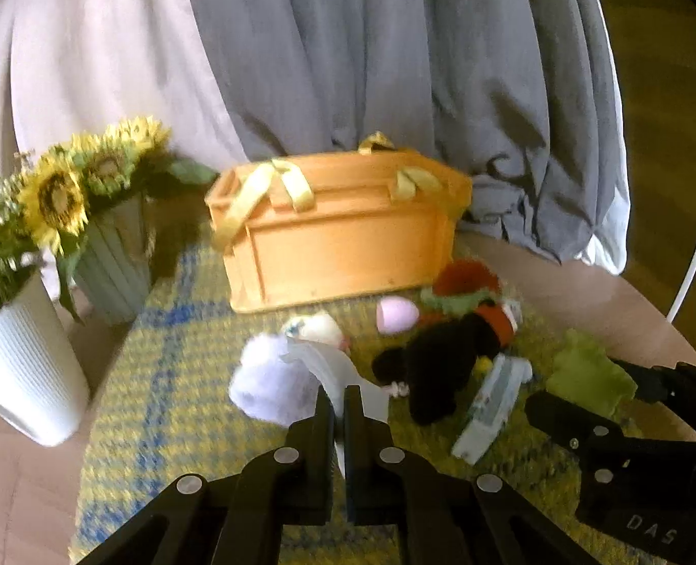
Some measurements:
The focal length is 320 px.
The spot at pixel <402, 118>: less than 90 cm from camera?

Yes.

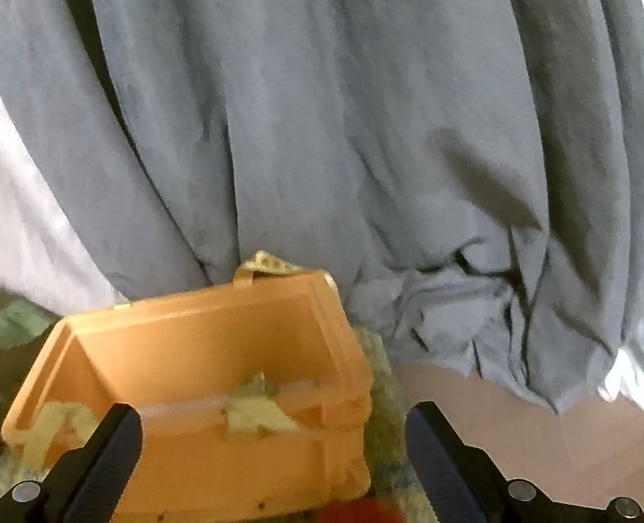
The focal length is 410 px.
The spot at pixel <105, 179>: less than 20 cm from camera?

No.

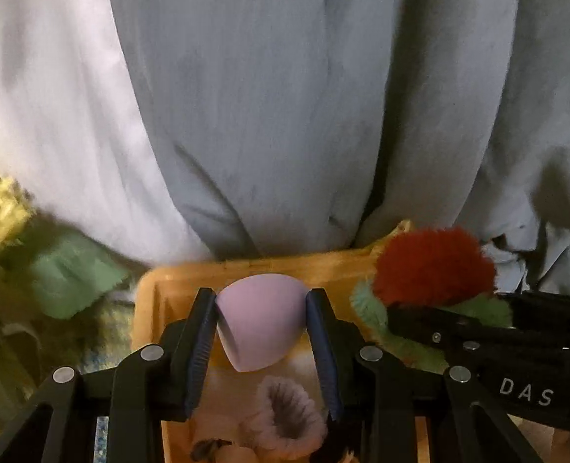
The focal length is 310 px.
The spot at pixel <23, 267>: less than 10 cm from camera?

No.

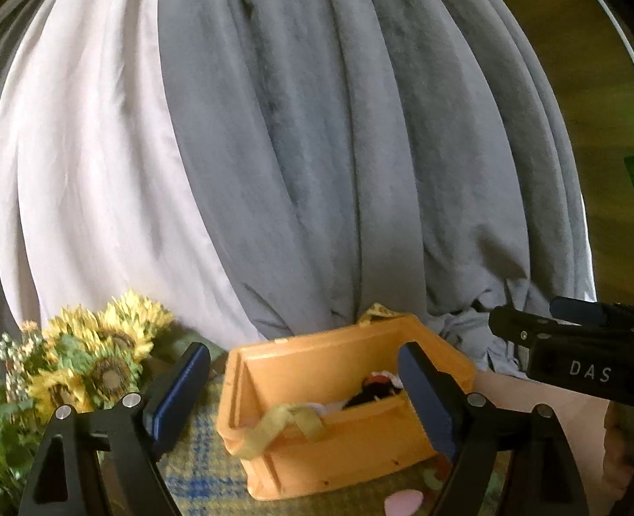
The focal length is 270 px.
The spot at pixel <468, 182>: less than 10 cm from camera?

No.

